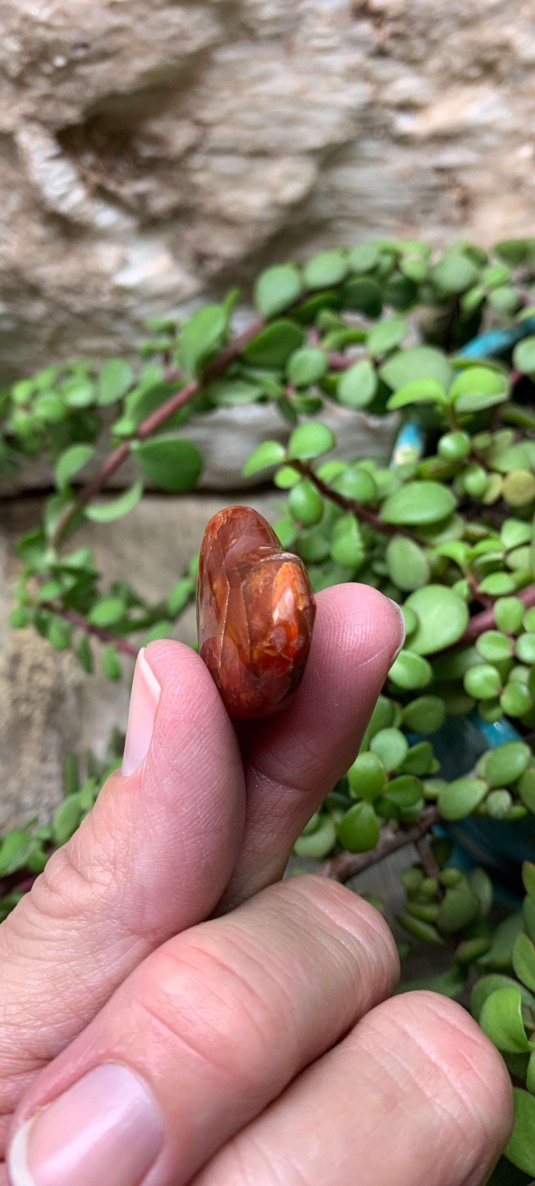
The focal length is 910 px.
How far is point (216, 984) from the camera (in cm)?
10.8
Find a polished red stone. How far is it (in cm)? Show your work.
Position in the image: (251, 613)
Opposite edges: (240, 507), (263, 715)
Size in pixels = √((263 − 240)² + (715 − 507)²) = 209 px
Actual size ≈ 2.5 cm
Distance from the camera = focal length × actual size / size in pixels = 910 × 2.5 / 209 = 10.9 cm
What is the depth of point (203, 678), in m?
0.11
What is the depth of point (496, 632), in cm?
15.8
